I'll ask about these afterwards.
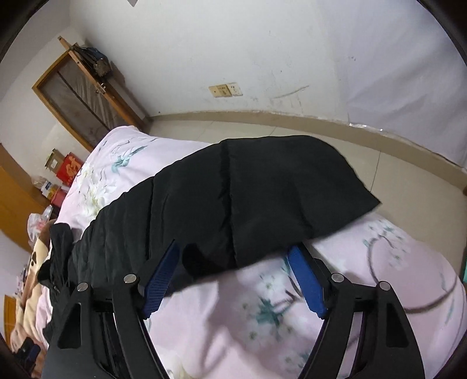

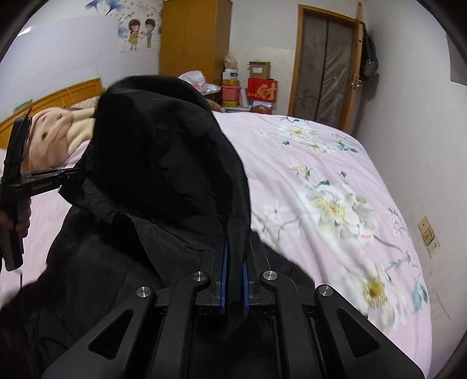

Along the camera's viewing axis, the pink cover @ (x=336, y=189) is 0.40 meters out.
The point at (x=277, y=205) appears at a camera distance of 0.39 meters.
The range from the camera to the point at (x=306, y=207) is 0.37 meters.
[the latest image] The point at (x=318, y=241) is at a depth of 0.28 meters.
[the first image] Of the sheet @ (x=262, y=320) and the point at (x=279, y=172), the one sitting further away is the point at (x=279, y=172).
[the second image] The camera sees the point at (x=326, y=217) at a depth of 0.33 meters.
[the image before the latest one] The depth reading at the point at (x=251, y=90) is 0.88 meters.
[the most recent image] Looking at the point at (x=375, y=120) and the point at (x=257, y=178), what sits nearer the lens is the point at (x=257, y=178).
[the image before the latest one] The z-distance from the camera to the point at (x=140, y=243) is 0.16 meters.
